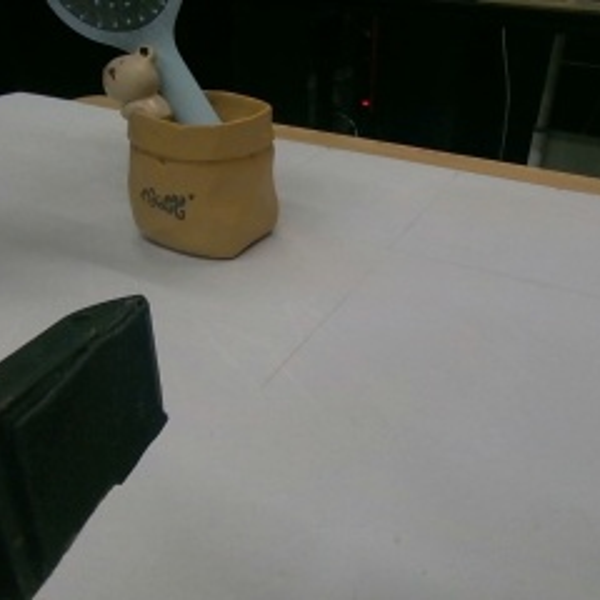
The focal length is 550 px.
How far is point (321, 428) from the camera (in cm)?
20.5
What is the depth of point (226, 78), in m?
1.48
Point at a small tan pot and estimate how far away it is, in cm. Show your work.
Pixel: (201, 166)
Edge pixels: (128, 175), (271, 175)
Apparent span = 271 - 128 = 143 px
Physical span ≈ 7.8 cm
Distance from the camera = focal length · physical span / apparent span = 550 · 7.8 / 143 = 30.0 cm
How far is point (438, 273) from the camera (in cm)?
30.4
